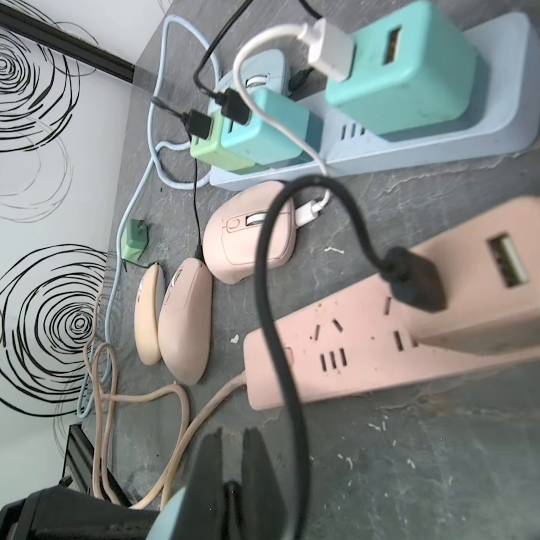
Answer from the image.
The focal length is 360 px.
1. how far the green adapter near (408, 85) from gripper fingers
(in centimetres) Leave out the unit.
11.8
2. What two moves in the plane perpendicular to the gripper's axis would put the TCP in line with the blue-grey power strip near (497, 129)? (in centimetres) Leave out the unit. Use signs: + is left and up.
[-9.8, 6.5]
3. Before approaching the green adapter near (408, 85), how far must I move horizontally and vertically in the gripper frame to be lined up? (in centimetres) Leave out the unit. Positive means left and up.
[-5.8, 8.0]
